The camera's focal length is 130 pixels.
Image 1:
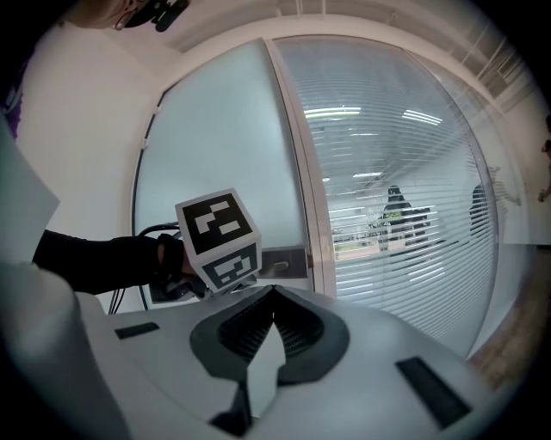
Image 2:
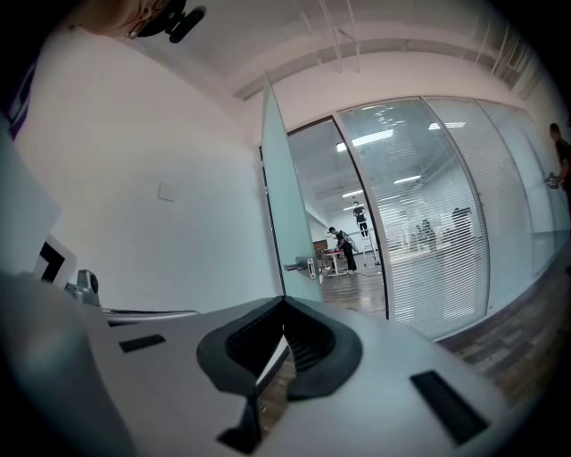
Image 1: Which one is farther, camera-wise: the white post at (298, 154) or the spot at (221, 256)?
That would be the white post at (298, 154).
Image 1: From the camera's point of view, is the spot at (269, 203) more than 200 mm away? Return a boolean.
true
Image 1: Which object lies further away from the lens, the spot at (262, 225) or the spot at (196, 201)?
The spot at (262, 225) is farther.
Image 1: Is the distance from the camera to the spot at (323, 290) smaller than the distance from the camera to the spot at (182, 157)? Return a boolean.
true
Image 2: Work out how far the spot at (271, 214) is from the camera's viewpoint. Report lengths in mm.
Its depth is about 1348 mm.
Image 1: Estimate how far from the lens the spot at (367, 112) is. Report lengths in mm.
The camera is 327 mm from the spot at (367, 112).
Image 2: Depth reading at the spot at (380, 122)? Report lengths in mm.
Around 915 mm.
